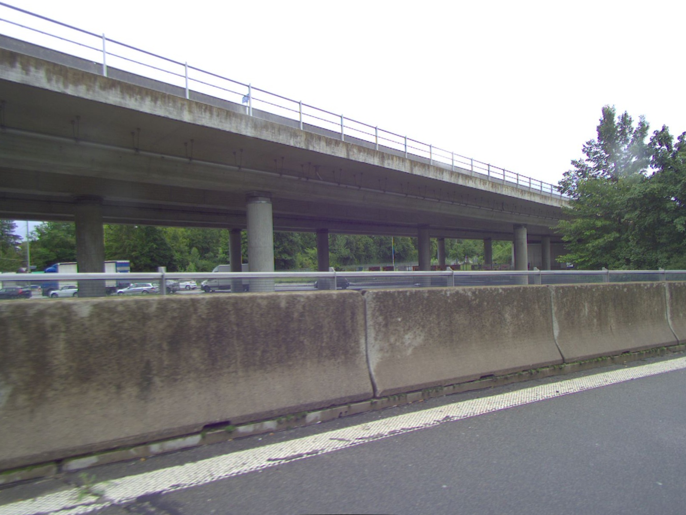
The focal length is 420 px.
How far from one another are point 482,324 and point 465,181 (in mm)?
21947

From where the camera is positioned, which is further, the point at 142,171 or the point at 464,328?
the point at 142,171

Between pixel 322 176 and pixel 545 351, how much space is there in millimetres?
17442

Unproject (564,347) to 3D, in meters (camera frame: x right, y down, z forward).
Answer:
(3.01, 1.18, 5.67)

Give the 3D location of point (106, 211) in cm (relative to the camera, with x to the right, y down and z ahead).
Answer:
(-1588, -296, 2862)

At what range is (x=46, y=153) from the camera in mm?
13425

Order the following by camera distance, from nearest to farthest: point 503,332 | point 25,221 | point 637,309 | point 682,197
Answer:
1. point 503,332
2. point 637,309
3. point 682,197
4. point 25,221

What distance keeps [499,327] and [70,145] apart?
13112mm

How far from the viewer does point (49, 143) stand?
1340 centimetres

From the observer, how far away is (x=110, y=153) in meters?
14.7

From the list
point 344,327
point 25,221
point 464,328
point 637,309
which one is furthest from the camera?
point 25,221

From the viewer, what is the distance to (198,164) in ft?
51.0

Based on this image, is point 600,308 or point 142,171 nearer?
point 600,308

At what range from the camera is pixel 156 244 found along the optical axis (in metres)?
69.7

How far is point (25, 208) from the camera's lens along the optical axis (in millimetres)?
25502

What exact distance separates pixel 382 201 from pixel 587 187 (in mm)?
10907

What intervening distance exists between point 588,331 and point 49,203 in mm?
28132

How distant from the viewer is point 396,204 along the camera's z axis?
87.5 feet

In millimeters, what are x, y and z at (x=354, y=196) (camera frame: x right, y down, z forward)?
(678, -3319, 23829)

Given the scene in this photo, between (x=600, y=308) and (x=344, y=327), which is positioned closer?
(x=344, y=327)

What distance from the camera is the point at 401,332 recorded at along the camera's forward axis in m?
4.44

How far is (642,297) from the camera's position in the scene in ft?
22.3

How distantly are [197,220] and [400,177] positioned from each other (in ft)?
57.9
